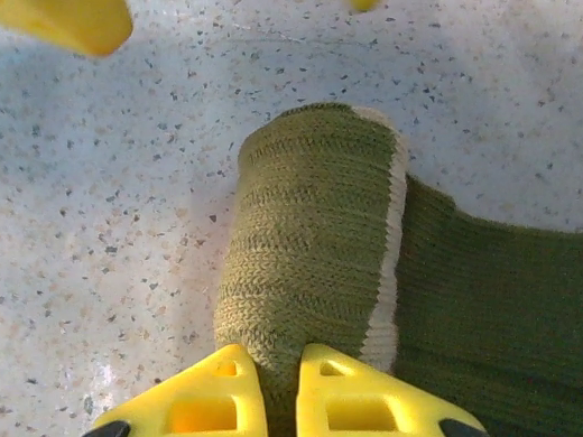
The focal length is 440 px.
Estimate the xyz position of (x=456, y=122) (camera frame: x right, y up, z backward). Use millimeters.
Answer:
(59, 34, -158)

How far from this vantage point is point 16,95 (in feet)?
0.594

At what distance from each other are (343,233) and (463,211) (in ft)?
0.203

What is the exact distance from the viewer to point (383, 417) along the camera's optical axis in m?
0.071

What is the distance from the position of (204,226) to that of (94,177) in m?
0.048

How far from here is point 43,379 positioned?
124 millimetres

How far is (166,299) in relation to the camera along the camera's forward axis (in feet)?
0.437

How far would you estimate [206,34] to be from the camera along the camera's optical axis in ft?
0.625

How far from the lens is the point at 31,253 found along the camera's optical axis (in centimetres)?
14.4

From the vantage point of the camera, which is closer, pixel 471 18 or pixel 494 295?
pixel 494 295

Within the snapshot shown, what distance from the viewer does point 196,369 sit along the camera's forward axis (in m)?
0.079

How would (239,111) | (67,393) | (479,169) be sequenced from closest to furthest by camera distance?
(67,393), (479,169), (239,111)

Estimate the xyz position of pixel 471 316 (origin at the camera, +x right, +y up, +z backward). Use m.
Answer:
(0.049, -0.027, -0.122)

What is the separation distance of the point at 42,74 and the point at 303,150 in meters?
0.147

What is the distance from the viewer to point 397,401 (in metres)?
0.069

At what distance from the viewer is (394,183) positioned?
0.347 ft

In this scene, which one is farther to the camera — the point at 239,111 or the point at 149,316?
the point at 239,111

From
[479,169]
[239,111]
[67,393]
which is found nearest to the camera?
[67,393]

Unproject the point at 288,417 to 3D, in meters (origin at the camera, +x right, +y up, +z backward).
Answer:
(-0.001, -0.035, -0.079)

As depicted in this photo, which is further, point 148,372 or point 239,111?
point 239,111

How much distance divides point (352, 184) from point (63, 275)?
0.100 m

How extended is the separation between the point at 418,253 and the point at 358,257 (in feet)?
0.132

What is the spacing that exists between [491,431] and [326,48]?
14.6cm
